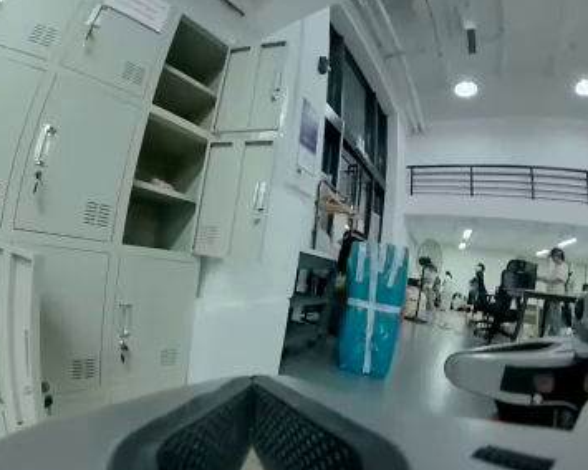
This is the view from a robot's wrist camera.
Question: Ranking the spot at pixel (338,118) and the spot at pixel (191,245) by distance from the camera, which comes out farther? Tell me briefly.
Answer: That would be the spot at pixel (338,118).

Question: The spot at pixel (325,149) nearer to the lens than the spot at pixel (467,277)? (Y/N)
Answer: Y

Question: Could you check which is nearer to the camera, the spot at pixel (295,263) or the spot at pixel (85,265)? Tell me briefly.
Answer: It's the spot at pixel (85,265).

